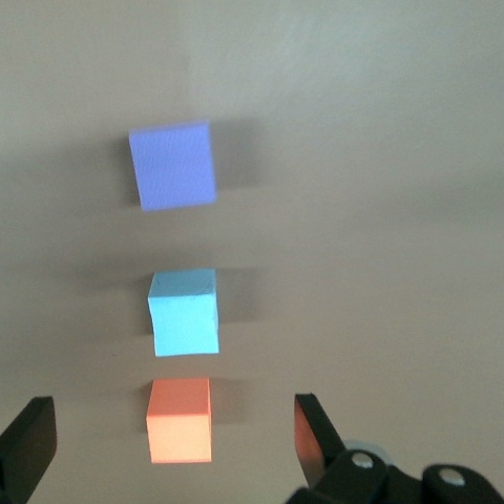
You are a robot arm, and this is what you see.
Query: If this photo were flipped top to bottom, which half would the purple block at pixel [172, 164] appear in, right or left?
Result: left
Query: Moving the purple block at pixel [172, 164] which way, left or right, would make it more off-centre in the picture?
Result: left
